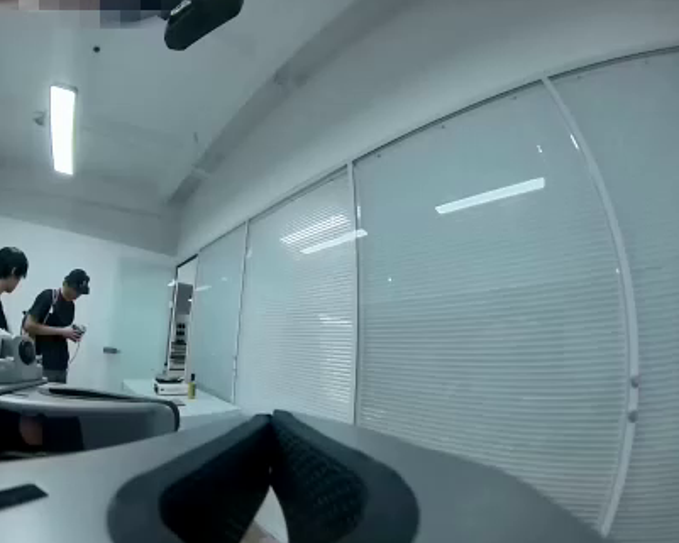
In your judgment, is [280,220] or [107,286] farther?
[107,286]

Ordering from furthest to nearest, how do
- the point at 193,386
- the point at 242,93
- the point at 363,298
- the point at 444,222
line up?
the point at 242,93 → the point at 193,386 → the point at 363,298 → the point at 444,222

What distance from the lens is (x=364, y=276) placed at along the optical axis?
4.244ft

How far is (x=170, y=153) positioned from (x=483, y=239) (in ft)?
10.33

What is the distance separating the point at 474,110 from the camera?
110.2cm

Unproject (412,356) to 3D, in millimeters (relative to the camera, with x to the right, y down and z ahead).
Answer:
(314, 348, 1061)

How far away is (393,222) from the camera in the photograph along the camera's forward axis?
1268mm

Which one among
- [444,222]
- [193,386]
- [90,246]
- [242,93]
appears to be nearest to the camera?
[444,222]

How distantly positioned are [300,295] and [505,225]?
1090 millimetres

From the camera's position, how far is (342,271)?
1376mm

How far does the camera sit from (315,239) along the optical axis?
155.6 cm

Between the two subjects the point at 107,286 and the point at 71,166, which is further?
the point at 107,286

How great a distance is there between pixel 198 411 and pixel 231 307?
891 mm

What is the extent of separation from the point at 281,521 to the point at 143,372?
2.61 metres

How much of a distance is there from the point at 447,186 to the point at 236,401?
1.90 m

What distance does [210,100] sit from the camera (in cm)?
195.2

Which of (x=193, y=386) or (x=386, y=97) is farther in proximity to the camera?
(x=193, y=386)

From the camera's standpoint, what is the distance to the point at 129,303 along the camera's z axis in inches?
100.72

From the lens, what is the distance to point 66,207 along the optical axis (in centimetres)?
207.0

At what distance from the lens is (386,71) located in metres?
1.47

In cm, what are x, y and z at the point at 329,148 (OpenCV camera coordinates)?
(-4.3, -82.1, 164.7)

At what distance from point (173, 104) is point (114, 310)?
2.54 m

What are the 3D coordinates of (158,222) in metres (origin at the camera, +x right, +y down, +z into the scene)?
(-2.581, -0.776, 3.093)
